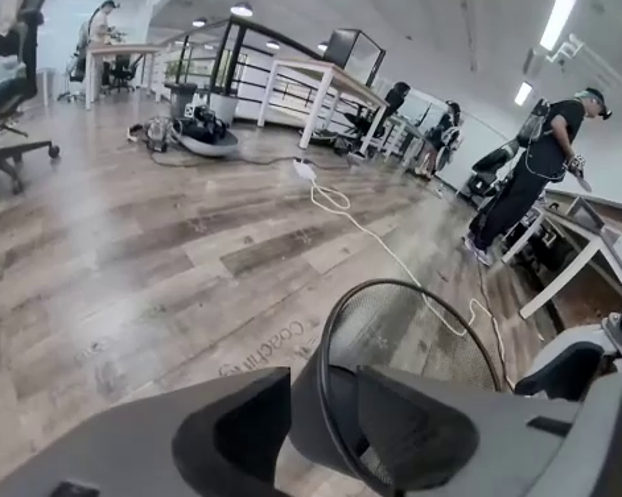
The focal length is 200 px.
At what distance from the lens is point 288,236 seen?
2.260 feet

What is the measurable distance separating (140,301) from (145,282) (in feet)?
0.172

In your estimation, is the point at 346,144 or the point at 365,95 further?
the point at 346,144

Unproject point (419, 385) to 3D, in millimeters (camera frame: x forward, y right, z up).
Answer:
(67, 47, -59)

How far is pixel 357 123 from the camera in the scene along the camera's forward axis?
8.920 ft

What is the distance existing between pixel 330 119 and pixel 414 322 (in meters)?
3.152

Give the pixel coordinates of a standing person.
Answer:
(552, 153)

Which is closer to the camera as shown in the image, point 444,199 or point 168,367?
point 168,367

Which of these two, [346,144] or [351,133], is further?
[351,133]

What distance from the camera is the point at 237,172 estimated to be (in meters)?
0.962

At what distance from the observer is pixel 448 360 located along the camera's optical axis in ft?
1.604

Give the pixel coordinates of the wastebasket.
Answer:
(411,286)

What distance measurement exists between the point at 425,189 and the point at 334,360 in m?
3.122

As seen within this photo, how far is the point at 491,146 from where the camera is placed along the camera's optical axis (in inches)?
148.58

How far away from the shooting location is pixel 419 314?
607 millimetres

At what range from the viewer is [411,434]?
0.055m

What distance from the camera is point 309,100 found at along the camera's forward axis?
8.132ft

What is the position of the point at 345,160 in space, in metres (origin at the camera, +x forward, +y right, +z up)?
(2.024, 0.357, 0.951)

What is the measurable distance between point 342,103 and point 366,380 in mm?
3743
